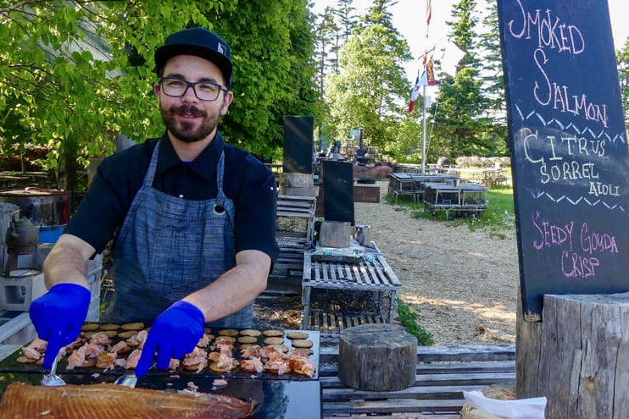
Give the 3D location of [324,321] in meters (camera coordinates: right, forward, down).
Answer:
(0.12, 6.19, 1.40)

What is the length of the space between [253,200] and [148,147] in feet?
1.89

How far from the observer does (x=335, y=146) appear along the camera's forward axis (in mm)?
25840

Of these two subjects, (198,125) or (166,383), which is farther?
(198,125)

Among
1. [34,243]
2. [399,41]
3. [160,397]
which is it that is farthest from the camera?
[399,41]

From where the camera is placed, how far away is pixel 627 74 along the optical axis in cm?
3895

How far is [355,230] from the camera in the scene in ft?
27.9

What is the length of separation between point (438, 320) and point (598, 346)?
513cm

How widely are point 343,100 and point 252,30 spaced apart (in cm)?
2312

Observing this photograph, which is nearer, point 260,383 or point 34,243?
point 260,383

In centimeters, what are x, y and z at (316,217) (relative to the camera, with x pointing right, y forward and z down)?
(5, 1215, 21)

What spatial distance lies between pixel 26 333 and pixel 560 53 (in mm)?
3496

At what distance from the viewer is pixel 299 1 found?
10789 mm

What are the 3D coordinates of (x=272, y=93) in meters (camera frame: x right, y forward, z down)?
(-0.82, 9.58, -2.26)

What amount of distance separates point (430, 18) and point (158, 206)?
19.4 meters

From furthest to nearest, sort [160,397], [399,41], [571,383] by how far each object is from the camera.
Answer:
[399,41], [571,383], [160,397]

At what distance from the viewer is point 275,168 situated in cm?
1898

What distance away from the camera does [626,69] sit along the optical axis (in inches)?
1551

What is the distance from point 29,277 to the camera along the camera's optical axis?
11.4 feet

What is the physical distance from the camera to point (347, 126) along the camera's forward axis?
3316cm

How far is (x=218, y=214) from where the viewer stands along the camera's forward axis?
2.18 m

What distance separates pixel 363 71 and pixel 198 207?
3135 centimetres

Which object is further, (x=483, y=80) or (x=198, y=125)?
(x=483, y=80)
